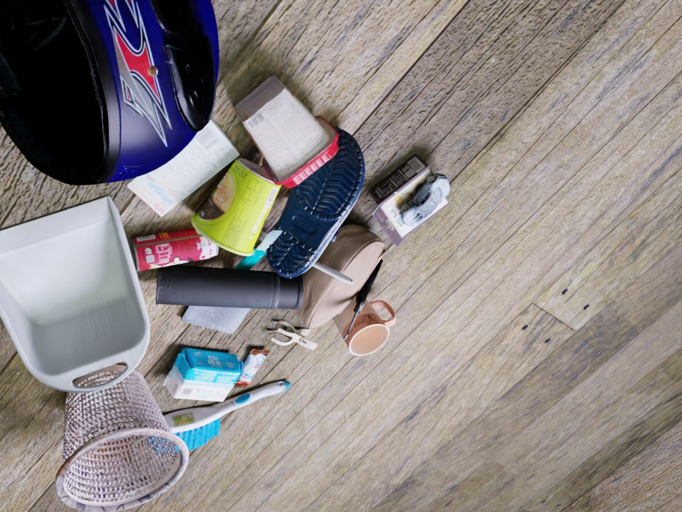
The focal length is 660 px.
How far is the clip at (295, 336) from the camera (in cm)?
129.7
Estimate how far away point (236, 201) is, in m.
0.96
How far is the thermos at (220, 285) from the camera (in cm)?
110.5
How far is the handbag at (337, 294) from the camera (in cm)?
117.9
